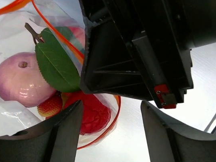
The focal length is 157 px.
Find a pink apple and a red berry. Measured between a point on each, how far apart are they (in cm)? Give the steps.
Pink apple: pixel (20, 81), depth ~ 18.1 cm
Red berry: pixel (92, 115), depth ~ 19.1 cm
Offset in the image plane ~ 9.3 cm
Depth offset = 19.1 - 18.1 = 1.0 cm
Distance = sqrt(offset in the image plane**2 + depth offset**2) = sqrt(9.3**2 + 1.0**2) = 9.4 cm
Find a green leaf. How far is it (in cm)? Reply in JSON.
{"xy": [58, 65], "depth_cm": 18.6}
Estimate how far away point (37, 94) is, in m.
0.19
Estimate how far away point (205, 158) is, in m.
0.05
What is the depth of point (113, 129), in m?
0.37
